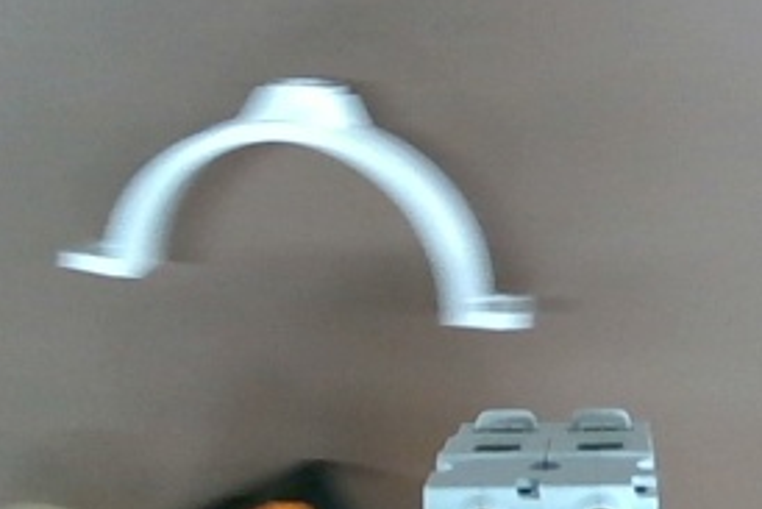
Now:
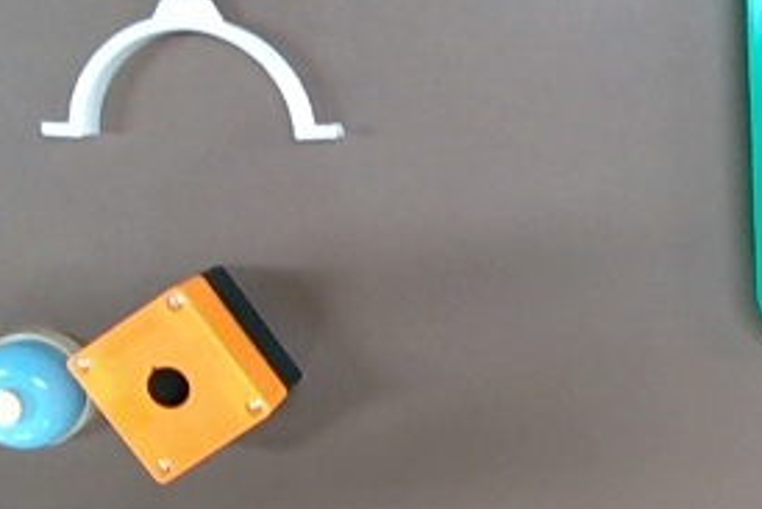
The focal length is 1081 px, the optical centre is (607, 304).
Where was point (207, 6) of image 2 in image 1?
[337, 104]
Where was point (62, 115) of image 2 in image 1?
[101, 225]
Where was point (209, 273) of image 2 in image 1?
[307, 488]
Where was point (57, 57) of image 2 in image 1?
[98, 140]
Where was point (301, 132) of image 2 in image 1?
[457, 309]
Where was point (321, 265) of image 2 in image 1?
hidden
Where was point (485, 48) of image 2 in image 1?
[758, 211]
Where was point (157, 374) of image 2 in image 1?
out of view
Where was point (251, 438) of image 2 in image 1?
out of view
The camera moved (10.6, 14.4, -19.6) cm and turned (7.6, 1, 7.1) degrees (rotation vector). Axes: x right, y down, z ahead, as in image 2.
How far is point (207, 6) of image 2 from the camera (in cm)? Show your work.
In image 1: (337, 104)
Lens distortion: small
With the camera's turn undone = (337, 104) rotated by (-7.6, -1, -7.1) degrees = (307, 284)
Parallax in y = 284 − 6 = 278 px
Pixels from centre = 284 − 304 = -20 px
Depth = (focal length × move down − pixels from centre × move ahead) / parallax = (1081 × 14.4 − (-20) × (-19.6)) / 278 = (15566.4 − 392) / 278 = 15174.4 / 278 = 54.6 cm
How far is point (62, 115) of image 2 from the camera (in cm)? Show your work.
In image 1: (101, 225)
Lens distortion: small
With the camera's turn undone = (101, 225) rotated by (-7.6, -1, -7.1) degrees = (79, 433)
Parallax in y = 433 − 115 = 318 px
Pixels from centre = 433 − 304 = 129 px
Depth = (focal length × move down − pixels from centre × move ahead) / parallax = (1081 × 14.4 − 129 × (-19.6)) / 318 = (15566.4 − (-2528.4)) / 318 = 18094.8 / 318 = 56.9 cm
